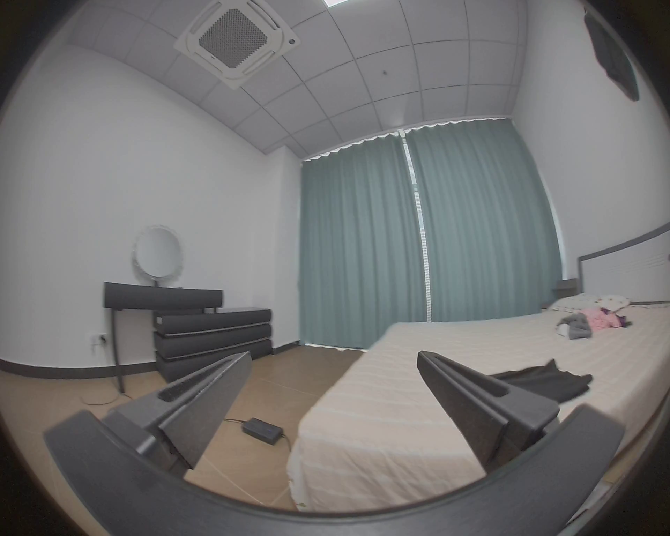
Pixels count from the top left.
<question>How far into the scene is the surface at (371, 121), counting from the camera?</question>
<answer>2.00 m</answer>
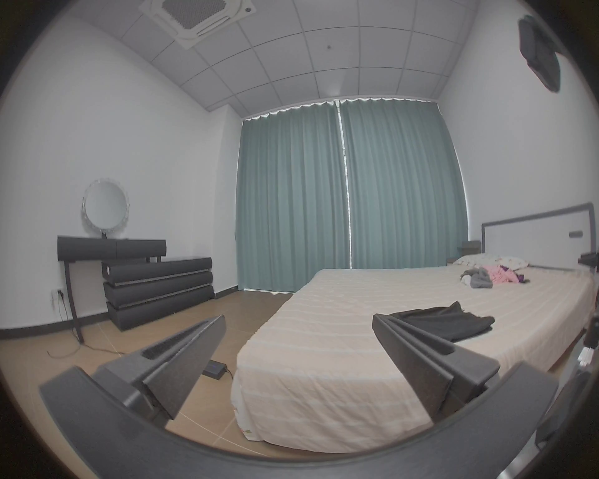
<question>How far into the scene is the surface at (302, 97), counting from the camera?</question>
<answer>2.00 m</answer>
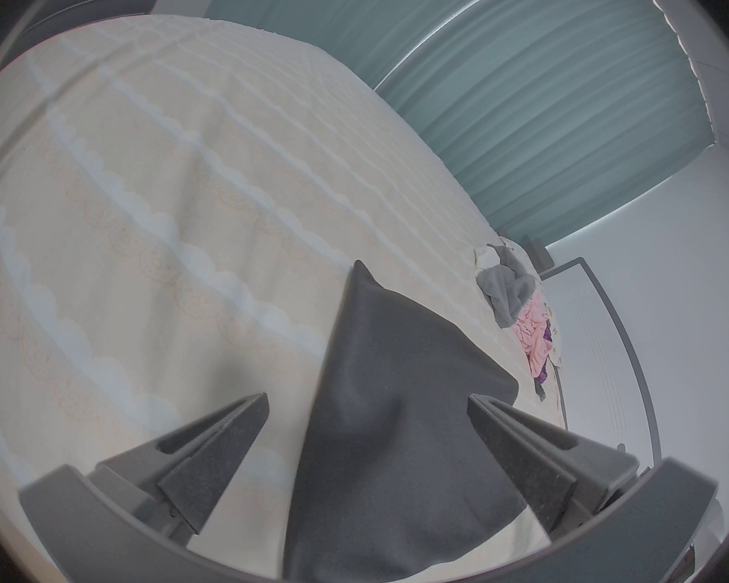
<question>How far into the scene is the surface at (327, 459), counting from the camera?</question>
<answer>0.10 m</answer>
